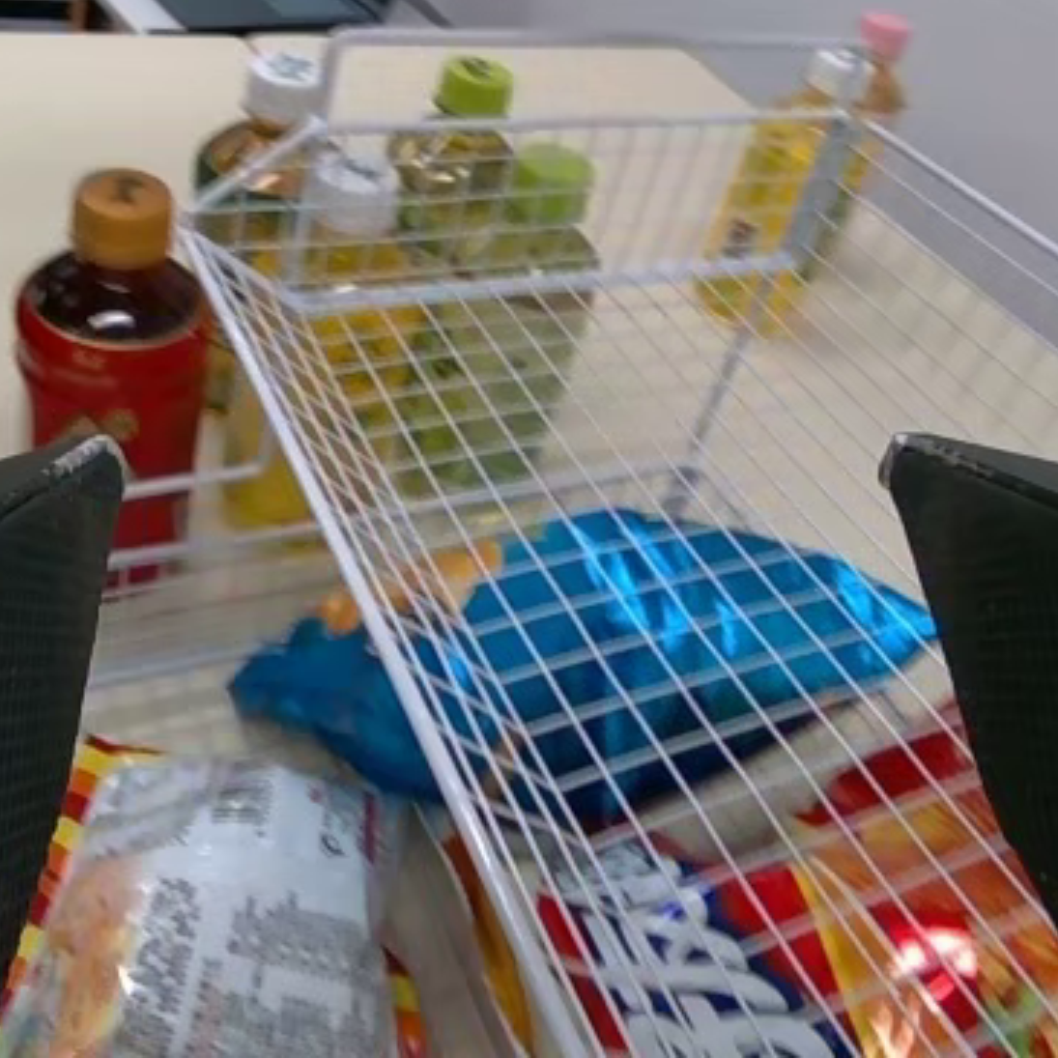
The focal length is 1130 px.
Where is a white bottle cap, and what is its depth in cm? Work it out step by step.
Location: (282, 79)
Edge pixels: (275, 125), (290, 54)
Size in the image = sqrt((290 - 275)^2 + (125 - 54)^2) = 73 px
Actual size ≈ 2.9 cm
Distance from the camera = focal length * actual size / size in the image = 1130 * 2.9 / 73 = 44.9 cm
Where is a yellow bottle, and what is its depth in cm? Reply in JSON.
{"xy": [352, 195], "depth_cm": 36.6}
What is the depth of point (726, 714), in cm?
30.8
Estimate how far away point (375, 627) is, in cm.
19.0
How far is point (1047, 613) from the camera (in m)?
0.078
